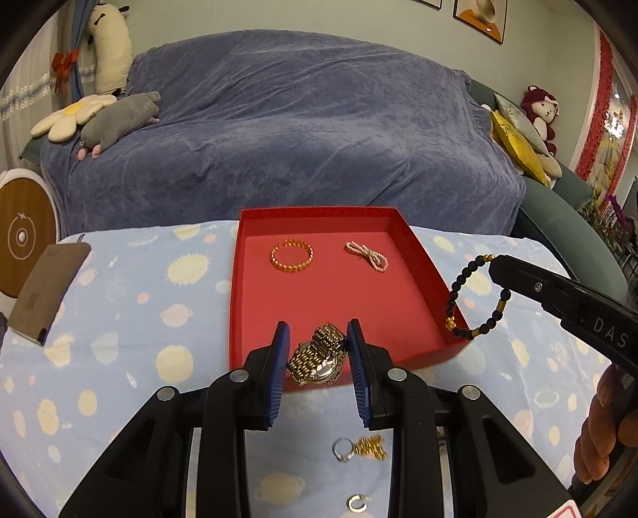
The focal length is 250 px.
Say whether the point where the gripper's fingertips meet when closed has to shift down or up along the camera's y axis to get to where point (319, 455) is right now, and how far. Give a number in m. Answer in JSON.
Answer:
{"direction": "down", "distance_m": 0.132}

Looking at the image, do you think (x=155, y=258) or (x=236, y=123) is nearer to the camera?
(x=155, y=258)

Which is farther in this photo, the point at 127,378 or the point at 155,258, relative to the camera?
the point at 155,258

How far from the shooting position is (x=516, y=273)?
0.368ft

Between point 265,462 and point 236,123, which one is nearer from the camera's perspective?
point 265,462

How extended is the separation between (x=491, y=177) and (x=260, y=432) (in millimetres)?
1166

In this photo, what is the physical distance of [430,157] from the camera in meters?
0.793

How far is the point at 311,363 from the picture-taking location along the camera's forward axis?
11.5cm

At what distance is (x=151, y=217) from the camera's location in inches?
28.83

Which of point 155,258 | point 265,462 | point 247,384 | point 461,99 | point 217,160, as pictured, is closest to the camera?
point 247,384

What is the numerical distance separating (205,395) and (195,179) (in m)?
0.797

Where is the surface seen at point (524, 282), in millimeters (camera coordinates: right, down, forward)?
(119, 9, 107)

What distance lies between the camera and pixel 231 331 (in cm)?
20.5

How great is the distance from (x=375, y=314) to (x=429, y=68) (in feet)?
5.037

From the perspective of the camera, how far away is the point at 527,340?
275mm

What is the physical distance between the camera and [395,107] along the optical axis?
3.209 ft

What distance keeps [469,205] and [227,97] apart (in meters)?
1.155

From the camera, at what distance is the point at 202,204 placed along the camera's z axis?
750 mm

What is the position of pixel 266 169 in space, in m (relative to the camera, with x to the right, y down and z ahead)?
(-0.170, -0.309, 0.718)

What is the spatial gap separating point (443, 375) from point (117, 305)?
416mm

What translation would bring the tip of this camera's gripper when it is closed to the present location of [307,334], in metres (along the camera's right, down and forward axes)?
(-0.014, 0.038, 0.133)

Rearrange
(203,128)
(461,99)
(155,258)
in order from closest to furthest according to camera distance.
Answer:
(155,258)
(203,128)
(461,99)

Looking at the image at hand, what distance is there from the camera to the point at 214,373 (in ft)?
0.710

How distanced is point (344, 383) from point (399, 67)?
1.470 m

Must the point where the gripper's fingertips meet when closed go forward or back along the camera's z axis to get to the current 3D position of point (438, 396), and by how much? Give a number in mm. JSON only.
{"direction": "back", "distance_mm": 60}

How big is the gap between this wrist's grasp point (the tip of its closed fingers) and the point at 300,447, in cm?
13.5

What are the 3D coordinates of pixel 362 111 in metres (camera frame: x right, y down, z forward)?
(0.190, -0.710, 0.953)
